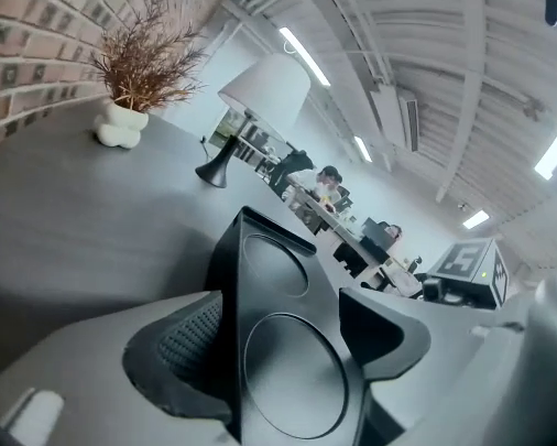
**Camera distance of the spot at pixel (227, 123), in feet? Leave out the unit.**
10.6

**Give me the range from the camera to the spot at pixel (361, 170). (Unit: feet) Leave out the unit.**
14.0

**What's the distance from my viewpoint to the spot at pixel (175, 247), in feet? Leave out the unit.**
0.6

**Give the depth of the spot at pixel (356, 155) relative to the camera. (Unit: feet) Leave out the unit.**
14.0

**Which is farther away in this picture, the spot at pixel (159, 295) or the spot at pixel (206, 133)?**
spot at pixel (206, 133)

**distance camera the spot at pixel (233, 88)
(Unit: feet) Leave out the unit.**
0.9

